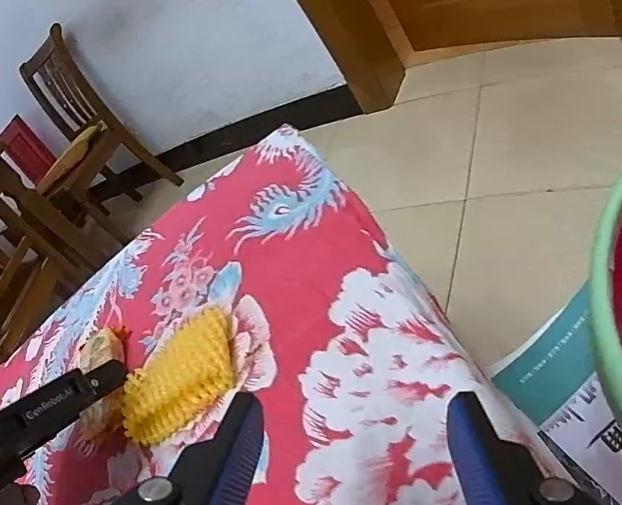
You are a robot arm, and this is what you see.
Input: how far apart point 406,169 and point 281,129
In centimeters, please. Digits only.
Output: 82.6
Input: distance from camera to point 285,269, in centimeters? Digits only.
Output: 28.4
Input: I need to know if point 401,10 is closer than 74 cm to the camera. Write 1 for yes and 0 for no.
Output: 0
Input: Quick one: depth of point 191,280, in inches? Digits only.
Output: 13.3
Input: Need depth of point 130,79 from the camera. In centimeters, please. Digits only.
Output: 167.0
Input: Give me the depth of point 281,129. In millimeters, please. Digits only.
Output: 425
